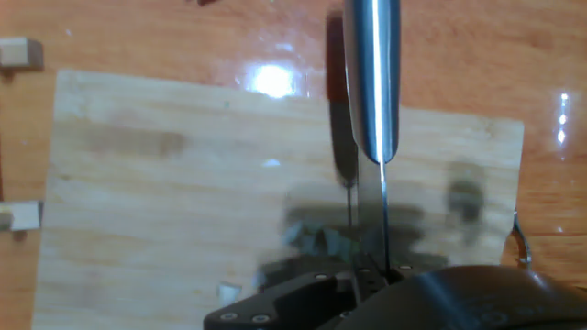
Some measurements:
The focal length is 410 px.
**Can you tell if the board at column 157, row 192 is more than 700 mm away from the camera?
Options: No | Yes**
No

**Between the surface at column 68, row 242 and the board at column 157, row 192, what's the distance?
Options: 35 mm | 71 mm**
71 mm

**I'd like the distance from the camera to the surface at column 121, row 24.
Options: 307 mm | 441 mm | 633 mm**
307 mm

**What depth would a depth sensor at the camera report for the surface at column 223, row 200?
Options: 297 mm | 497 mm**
297 mm

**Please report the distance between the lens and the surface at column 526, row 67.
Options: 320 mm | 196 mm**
320 mm

